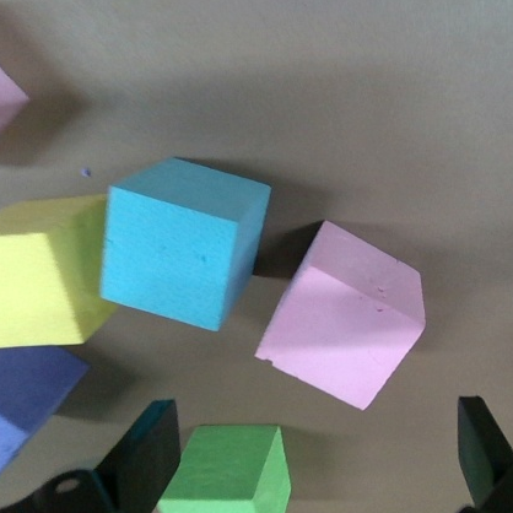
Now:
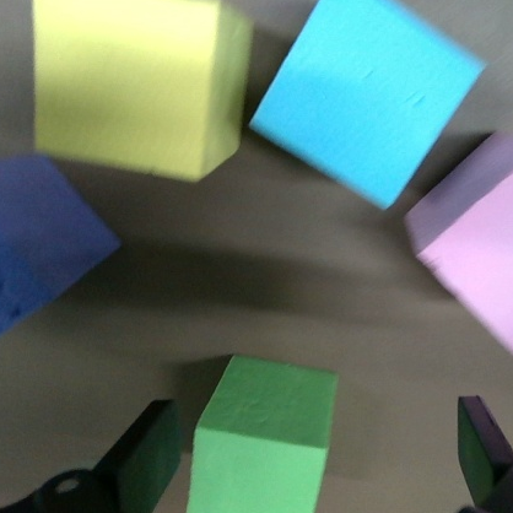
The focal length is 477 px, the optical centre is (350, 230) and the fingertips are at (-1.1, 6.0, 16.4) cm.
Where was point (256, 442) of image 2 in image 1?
[204, 503]
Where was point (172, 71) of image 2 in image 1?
[34, 284]
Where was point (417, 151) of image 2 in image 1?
[220, 289]
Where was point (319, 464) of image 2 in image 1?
[252, 511]
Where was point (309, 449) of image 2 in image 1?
[244, 502]
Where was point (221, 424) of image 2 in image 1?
[179, 492]
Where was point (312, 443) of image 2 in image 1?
[245, 497]
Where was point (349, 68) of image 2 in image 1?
[146, 250]
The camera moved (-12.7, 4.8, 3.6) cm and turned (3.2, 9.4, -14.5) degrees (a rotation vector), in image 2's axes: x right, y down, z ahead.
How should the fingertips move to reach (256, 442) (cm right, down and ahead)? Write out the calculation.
In image 1: (204, 503)
Lens distortion: small
With the camera's turn undone = (204, 503) rotated by (-3.2, -9.4, 14.5) degrees = (30, 502)
Shift in x = 30 - 256 = -226 px
Pixels from centre = 30 - 350 = -320 px
Depth = (focal length * move right - pixels from centre * move ahead) / shift = (477 * (-12.7) - (-320) * 3.6) / (-226) = (-6057.9 - (-1152)) / (-226) = -4905.9 / (-226) = 21.7 cm
Right of the camera ~ -4.3 cm
Down from the camera ~ 9.8 cm
From the fingertips = (right, down, depth) - fingertips = (-4.3, 9.8, 21.7) - (-1.1, 6.0, 16.4) = (-3.2, 3.8, 5.3) cm
Between the fingers? no
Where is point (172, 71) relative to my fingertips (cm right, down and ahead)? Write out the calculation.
In image 1: (34, 284)
Lens distortion: small
With the camera's turn undone = (34, 284) rotated by (-3.2, -9.4, 14.5) degrees = (-102, 217)
Shift in x = -102 - 172 = -274 px
Pixels from centre = -102 - 350 = -452 px
Depth = (focal length * move right - pixels from centre * move ahead) / shift = (477 * (-12.7) - (-452) * 3.6) / (-274) = (-6057.9 - (-1627.2)) / (-274) = -4430.7 / (-274) = 16.2 cm
Right of the camera = (x - centre x) * depth / focal length = (172 - 350) * 16.2 / 477 = -6.0 cm
Down from the camera = (y - centre y) * depth / focal length = (71 - 230) * 16.2 / 477 = -5.4 cm
From the fingertips = (right, down, depth) - fingertips = (-6.0, -5.4, 16.2) - (-1.1, 6.0, 16.4) = (-4.9, -11.4, -0.2) cm
Between the fingers? no
